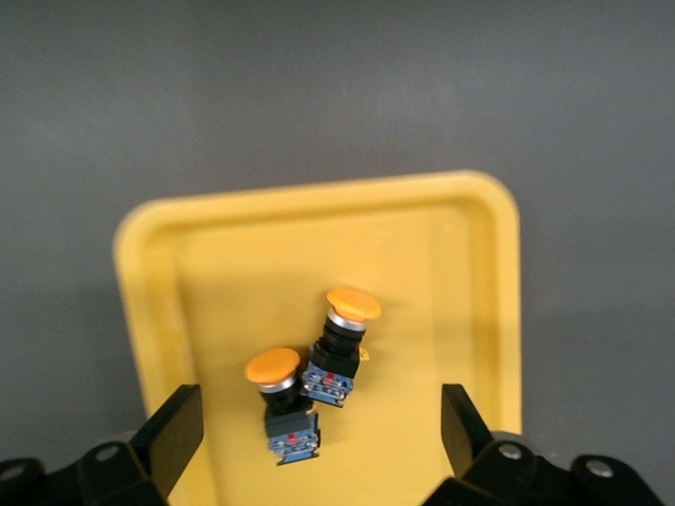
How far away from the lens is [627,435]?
1.110 ft

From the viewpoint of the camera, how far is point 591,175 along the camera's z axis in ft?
0.970

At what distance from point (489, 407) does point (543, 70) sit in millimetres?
250

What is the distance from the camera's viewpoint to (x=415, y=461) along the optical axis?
0.335m

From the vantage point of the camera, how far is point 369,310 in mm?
272

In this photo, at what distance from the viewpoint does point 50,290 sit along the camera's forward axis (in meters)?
0.303

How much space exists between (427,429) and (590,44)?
1.011 feet

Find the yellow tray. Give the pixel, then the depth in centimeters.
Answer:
(190,274), 29.9 centimeters

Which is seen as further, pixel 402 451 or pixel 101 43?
pixel 402 451

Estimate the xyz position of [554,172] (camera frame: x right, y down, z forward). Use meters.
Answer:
(0.155, -0.060, 0.295)

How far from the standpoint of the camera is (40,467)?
0.329 ft

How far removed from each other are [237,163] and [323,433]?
0.724 feet

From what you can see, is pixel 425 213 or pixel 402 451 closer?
pixel 425 213

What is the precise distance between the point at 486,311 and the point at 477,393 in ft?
0.239

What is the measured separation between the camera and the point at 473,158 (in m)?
0.291

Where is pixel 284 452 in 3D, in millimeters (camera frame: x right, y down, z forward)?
(-41, 144, 295)

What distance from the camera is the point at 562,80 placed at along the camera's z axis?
11.12 inches
